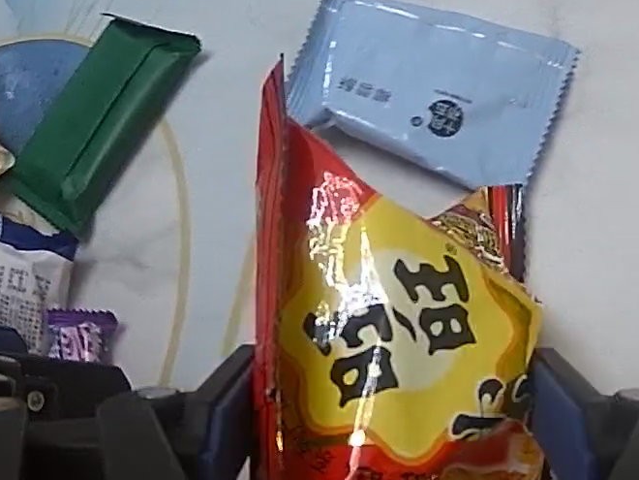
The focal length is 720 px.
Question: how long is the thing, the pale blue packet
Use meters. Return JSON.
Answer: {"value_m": 0.084}

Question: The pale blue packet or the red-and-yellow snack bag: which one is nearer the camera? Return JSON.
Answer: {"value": "red-and-yellow snack bag"}

